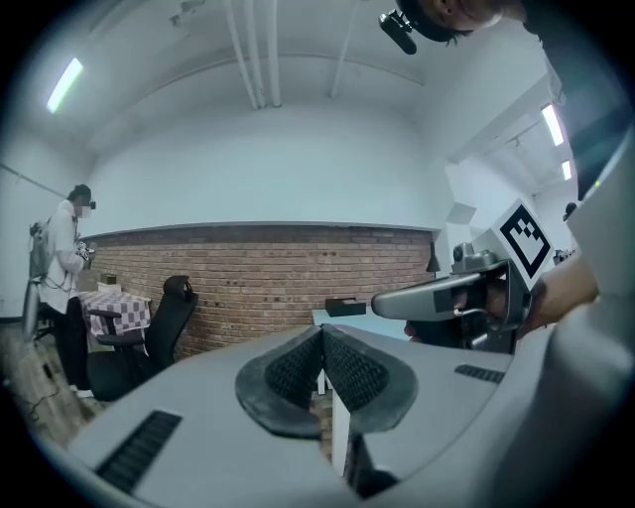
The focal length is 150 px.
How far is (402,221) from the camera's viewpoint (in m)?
1.18

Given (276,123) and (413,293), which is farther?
(276,123)

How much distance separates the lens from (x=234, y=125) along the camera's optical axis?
1.16 m

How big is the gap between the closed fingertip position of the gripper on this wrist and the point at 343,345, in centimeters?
2.8

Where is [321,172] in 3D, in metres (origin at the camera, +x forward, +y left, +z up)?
(1.162, -0.031, 0.666)

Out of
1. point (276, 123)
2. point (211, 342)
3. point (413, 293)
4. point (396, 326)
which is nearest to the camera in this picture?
point (413, 293)

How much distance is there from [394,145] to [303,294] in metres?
1.75

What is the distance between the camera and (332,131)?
1244mm

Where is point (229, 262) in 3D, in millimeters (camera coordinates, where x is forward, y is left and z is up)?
(1128, 723, -83)

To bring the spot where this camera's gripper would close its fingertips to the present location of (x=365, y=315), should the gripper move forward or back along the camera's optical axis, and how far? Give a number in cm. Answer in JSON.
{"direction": "forward", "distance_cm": 83.8}

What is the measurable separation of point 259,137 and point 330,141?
67.3cm

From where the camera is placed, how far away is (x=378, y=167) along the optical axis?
4.047 ft

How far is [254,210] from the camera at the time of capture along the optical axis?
3.492 feet

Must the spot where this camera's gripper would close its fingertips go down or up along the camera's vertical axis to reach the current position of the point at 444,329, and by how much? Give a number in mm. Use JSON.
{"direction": "down", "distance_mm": 29}

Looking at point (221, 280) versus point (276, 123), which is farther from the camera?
point (276, 123)

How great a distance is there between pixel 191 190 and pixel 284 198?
855mm

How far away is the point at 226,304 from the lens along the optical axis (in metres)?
1.08

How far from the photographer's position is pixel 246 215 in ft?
3.46

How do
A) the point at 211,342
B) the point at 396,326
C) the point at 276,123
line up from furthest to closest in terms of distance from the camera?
the point at 276,123
the point at 211,342
the point at 396,326

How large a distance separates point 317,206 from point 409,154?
1239 mm

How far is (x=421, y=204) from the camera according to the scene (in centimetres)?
123.1

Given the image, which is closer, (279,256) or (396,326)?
(396,326)

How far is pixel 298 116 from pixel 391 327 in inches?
77.68

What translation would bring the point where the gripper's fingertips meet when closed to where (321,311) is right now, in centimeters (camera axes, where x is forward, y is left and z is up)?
(98.9, -2.1, -39.3)

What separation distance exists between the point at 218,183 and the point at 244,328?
48.19 inches

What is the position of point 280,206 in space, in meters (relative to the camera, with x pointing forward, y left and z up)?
(1.087, 0.284, 0.342)

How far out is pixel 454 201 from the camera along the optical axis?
3.412 feet
